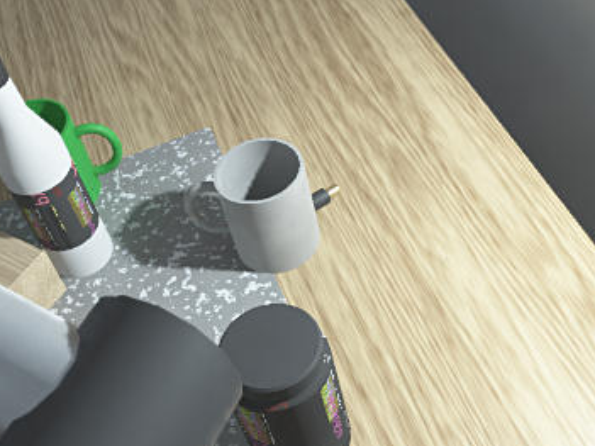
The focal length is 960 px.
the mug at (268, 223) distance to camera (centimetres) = 80.3
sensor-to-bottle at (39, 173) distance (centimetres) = 79.2
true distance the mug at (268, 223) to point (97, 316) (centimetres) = 51.6
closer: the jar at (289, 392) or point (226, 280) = jar at (289, 392)
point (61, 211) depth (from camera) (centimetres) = 82.7
